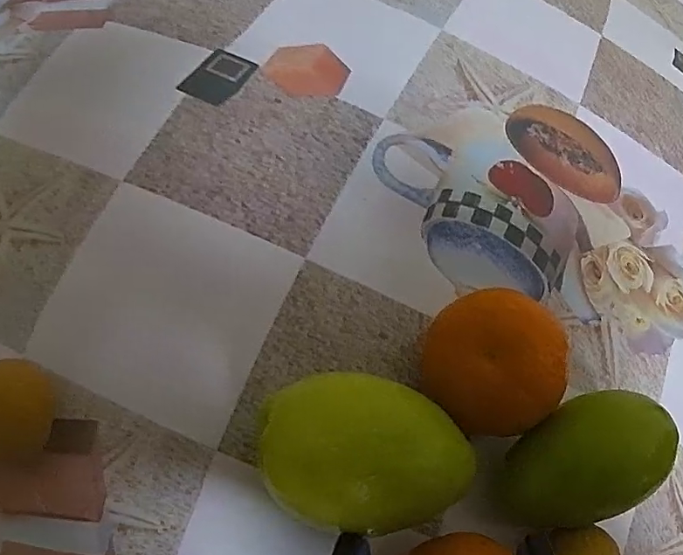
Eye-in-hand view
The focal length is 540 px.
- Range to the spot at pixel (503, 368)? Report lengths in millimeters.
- 125 millimeters.
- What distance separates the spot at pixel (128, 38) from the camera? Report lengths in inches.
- It's about 7.3 inches away.
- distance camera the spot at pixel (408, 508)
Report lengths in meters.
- Somewhere near 0.109 meters.
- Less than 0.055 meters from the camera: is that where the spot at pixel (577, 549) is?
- No
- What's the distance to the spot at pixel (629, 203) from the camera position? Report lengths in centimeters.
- Somewhere near 19.5 centimeters.
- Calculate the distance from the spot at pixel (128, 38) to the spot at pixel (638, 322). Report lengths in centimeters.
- Looks like 22.2 centimeters.
